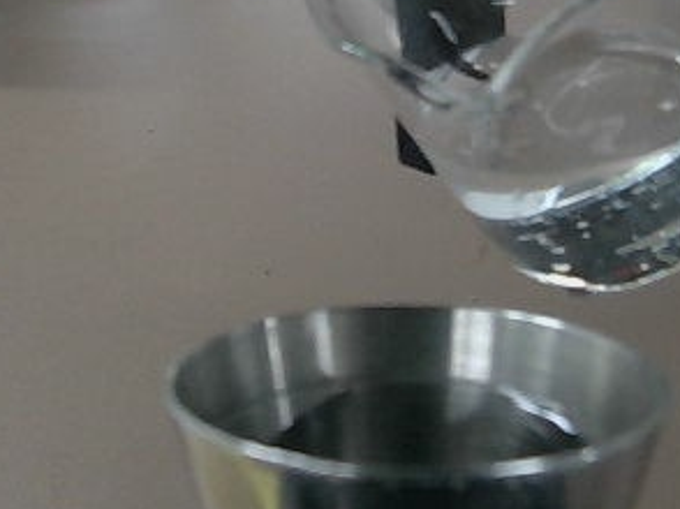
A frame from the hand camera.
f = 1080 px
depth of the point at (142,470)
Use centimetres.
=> Approx. 39.5cm.
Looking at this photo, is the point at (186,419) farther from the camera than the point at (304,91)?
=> No.
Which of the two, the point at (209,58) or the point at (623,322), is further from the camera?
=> The point at (209,58).
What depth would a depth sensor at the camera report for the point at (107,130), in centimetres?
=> Approx. 62.8cm.
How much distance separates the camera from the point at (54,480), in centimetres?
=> Approx. 39.5cm.
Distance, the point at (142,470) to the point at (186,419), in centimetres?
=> Approx. 30.9cm.
